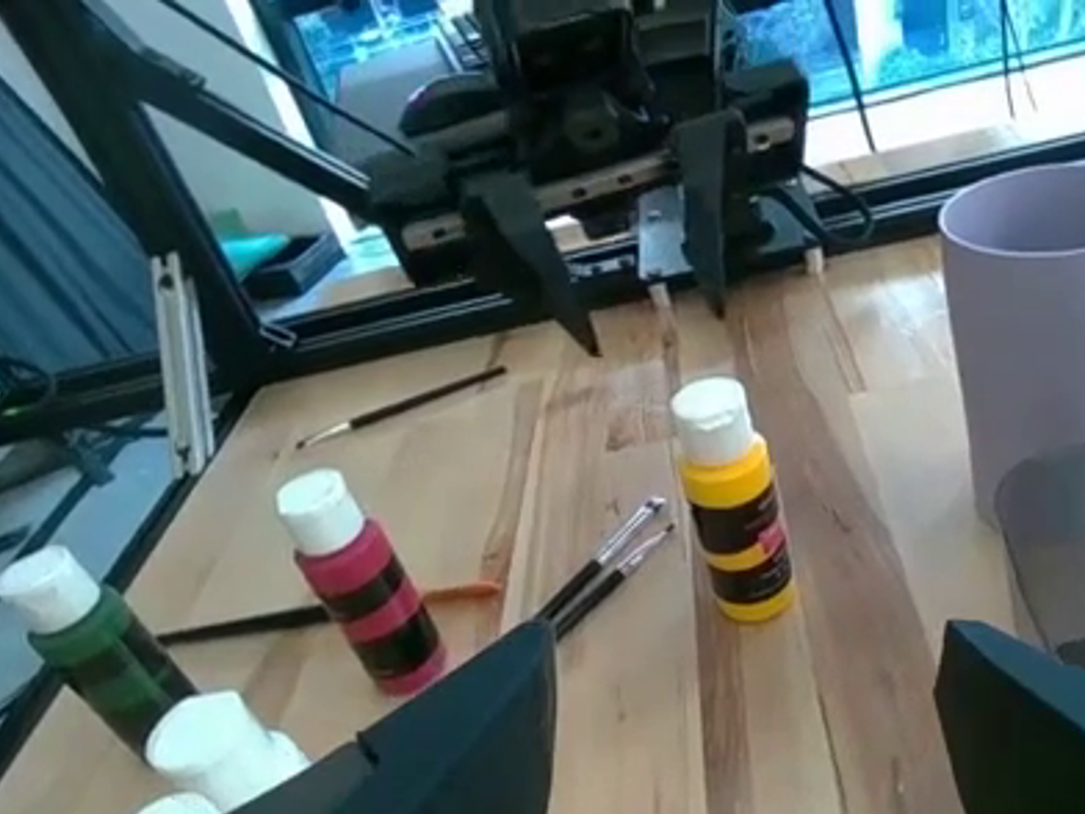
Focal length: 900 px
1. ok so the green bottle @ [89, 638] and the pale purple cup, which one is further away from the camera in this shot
Probably the green bottle.
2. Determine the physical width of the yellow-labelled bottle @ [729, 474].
Looks like 0.031m.
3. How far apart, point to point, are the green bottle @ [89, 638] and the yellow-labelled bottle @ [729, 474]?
0.247m
